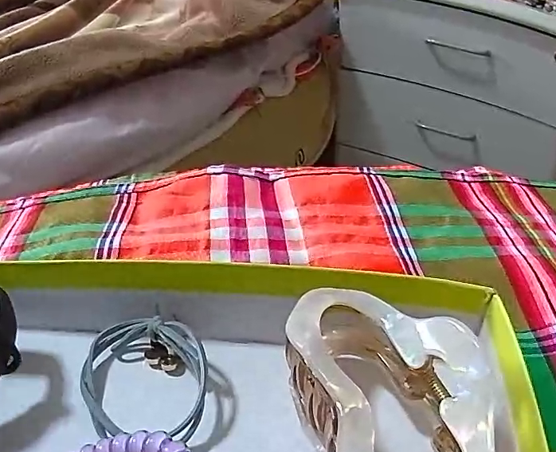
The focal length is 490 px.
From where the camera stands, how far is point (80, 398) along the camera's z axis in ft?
0.491

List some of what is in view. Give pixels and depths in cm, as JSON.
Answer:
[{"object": "grey hair elastic", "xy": [154, 374], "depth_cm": 16.0}]

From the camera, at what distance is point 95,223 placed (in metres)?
0.232

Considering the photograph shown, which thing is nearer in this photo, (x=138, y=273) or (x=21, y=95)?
(x=138, y=273)

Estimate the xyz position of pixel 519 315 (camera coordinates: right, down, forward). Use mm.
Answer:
(106, 31, 193)

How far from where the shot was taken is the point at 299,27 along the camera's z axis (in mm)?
740

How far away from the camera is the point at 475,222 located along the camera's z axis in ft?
0.794

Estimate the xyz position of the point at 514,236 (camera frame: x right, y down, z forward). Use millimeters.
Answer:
(123, -2, 236)

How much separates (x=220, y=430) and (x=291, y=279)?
54mm

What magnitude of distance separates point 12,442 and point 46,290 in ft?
0.195

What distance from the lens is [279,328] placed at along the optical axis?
0.169 meters

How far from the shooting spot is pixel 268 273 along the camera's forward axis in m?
0.162

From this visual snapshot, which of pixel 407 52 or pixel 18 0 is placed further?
pixel 18 0

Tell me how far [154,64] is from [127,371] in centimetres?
43.3

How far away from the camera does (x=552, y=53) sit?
1.961ft

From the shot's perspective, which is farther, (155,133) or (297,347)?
(155,133)

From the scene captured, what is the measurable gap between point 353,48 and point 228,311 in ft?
2.261

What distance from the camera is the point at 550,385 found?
163 millimetres
